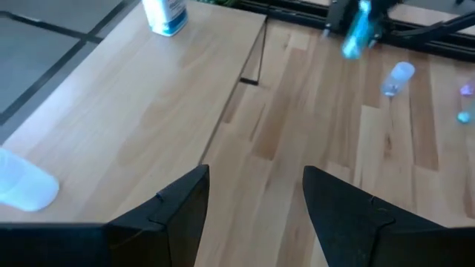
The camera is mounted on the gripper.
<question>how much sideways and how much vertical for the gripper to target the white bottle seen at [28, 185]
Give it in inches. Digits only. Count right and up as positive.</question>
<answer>[-7.1, -1.9]</answer>
